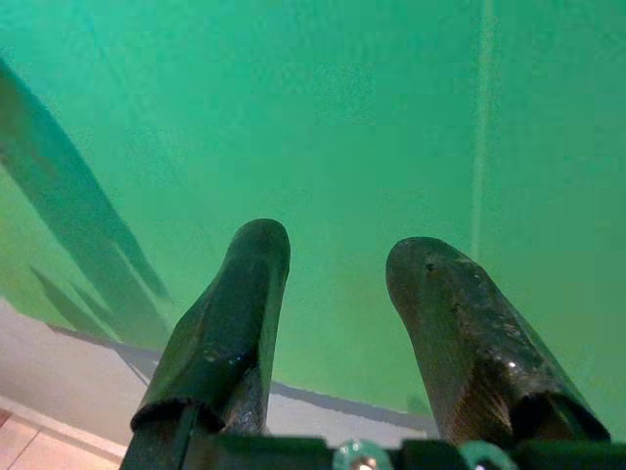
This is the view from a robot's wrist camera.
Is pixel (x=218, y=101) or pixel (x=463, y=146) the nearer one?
Pixel (x=463, y=146)
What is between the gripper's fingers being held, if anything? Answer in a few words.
Nothing is being held.
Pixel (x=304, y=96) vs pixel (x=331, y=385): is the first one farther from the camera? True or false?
False
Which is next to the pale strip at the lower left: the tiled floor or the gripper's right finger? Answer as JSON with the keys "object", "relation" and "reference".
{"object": "tiled floor", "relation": "next to", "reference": "pale strip"}
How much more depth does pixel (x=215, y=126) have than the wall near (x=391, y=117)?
0.027 m
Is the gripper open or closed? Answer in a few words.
It is open.
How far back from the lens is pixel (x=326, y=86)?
0.132 m
